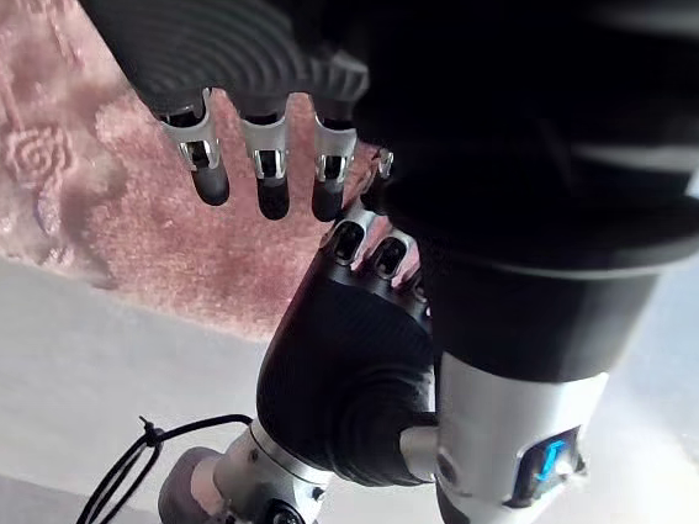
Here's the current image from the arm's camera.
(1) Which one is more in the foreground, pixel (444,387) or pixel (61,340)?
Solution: pixel (444,387)
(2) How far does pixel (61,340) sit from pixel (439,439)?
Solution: 46.4 cm
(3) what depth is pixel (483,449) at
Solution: 10.1 cm
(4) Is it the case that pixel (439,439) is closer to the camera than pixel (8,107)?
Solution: yes
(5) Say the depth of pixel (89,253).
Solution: 32.2 cm
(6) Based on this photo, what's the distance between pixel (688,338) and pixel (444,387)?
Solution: 38.5 cm
